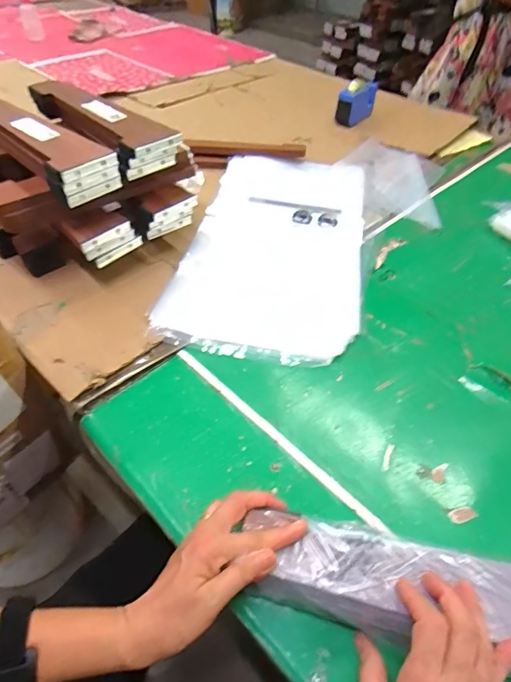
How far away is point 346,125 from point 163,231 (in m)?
0.630

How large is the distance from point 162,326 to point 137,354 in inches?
2.09

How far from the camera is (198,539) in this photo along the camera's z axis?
0.371 metres

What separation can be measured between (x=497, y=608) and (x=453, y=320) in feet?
1.273

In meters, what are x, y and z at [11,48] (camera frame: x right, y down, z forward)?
(-0.784, -0.942, 1.393)

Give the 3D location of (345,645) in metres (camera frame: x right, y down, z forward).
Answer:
(0.077, 0.261, 0.372)

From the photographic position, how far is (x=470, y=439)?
50.3cm

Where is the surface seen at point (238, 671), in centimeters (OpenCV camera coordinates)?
(-3.3, 65.0, 85.2)

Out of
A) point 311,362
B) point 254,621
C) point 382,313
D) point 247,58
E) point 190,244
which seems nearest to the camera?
point 254,621

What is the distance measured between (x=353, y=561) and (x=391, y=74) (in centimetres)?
213.0

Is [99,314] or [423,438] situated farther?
[99,314]

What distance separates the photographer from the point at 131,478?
18.36 inches

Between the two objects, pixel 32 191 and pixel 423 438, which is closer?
pixel 423 438

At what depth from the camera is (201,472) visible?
476mm

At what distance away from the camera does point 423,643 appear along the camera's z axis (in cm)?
31.2

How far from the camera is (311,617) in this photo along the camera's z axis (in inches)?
15.29

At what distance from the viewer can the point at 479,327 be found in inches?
24.45

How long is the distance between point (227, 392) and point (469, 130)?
0.926m

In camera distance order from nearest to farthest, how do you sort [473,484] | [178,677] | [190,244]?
[473,484], [190,244], [178,677]

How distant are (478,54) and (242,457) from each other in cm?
136.6

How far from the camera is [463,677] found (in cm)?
30.2

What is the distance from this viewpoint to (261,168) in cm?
86.8
